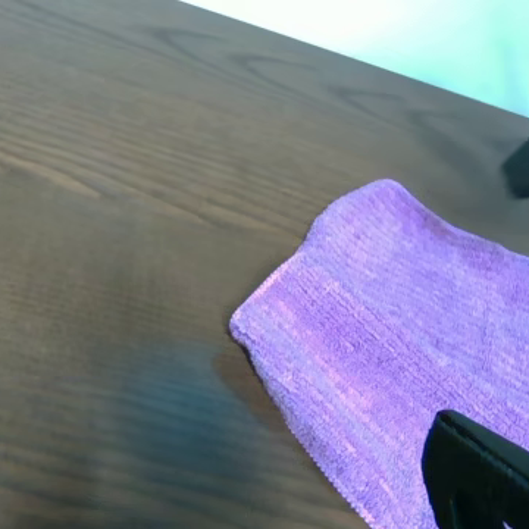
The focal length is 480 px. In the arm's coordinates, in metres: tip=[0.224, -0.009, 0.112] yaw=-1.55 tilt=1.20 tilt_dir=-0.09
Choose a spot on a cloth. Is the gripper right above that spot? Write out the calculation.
Cloth: pixel (409, 324)
Spot straight below the gripper: below the picture
Gap right in the picture ≈ 0.177 m
Gap up in the picture ≈ 0.139 m
Picture right, in the arm's axes = (cos(yaw), sin(yaw)) = (cos(-1.55), sin(-1.55)) = (0.021, -1.000)
Picture up, in the arm's axes = (-sin(yaw), cos(yaw)) = (1.000, 0.021)
Move = gap right · picture right + gap up · picture up = 0.177 · (0.021, -1.000) + 0.139 · (1.000, 0.021) = (0.143, -0.174) m
New position = tip + move = (0.224, -0.009) + (0.143, -0.174) = (0.367, -0.183) m
Distance to move = √(0.143² + (-0.174)²) = 0.225 m
Lined up (within 0.02 m)? 0.225 ≥ 0.02, so no
